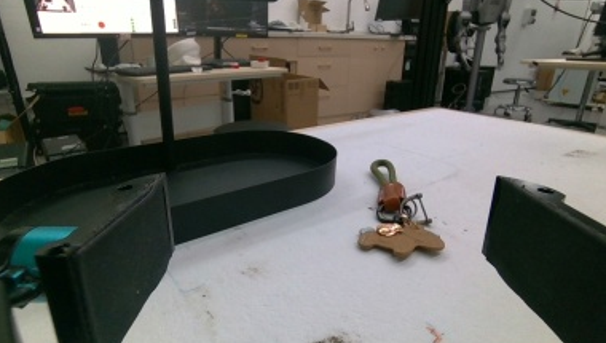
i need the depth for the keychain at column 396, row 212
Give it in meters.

0.284

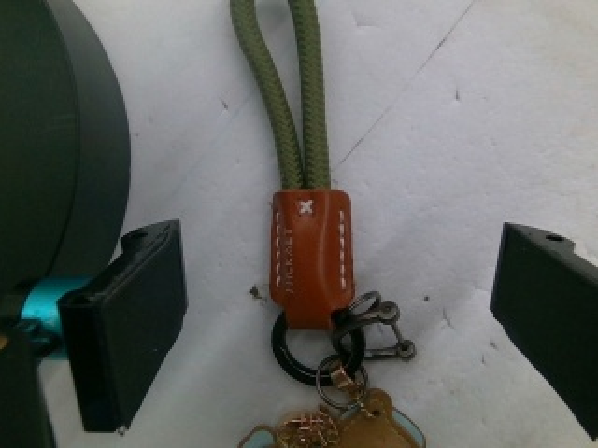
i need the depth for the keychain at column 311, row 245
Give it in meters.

0.110

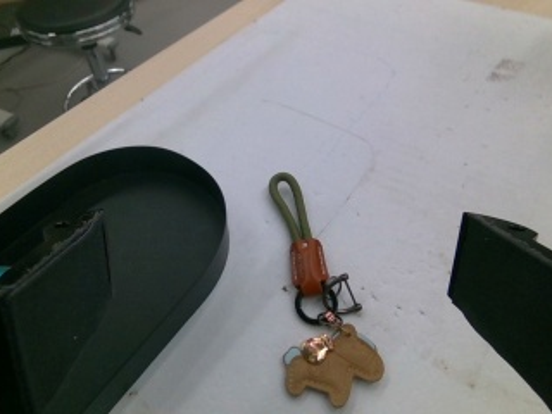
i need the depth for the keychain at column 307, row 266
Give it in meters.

0.253

